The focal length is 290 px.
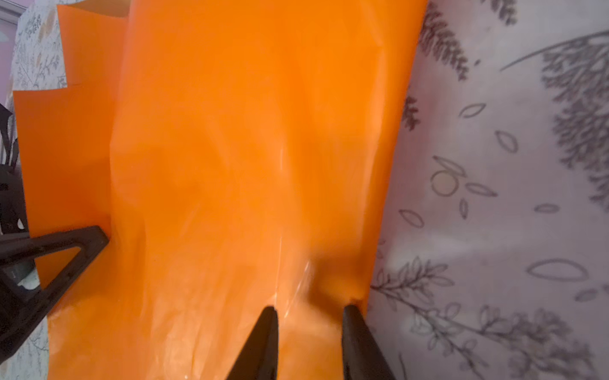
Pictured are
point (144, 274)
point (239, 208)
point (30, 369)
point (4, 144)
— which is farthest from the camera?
point (4, 144)

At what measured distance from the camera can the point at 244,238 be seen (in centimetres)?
12.3

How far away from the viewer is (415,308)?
92mm

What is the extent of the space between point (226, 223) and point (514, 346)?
0.338 feet

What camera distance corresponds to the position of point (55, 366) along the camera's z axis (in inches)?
8.21

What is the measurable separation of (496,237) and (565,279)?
16 mm

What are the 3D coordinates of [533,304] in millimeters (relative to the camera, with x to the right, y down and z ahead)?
(58, 27, 75)

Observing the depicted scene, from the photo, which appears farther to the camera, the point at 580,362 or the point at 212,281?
the point at 212,281

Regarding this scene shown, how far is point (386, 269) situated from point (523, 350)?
0.125 feet

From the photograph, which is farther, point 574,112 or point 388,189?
point 388,189

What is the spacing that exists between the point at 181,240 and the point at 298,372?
74mm

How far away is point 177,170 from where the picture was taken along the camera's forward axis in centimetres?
13.7

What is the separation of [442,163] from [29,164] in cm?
24.9

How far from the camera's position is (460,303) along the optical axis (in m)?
0.084

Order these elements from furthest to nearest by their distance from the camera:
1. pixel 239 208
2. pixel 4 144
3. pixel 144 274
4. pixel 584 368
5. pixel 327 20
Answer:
pixel 4 144 → pixel 144 274 → pixel 239 208 → pixel 327 20 → pixel 584 368

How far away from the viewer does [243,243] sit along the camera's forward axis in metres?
0.124

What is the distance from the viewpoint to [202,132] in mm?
126

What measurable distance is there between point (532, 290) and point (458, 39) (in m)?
0.069

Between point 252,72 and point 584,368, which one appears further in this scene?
point 252,72

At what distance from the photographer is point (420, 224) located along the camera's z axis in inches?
3.59

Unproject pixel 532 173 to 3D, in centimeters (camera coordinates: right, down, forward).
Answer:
(6.0, -0.4, 7.4)

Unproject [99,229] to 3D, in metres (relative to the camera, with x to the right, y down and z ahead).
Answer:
(-0.146, 0.025, 0.212)

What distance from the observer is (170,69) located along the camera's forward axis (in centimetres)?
12.9
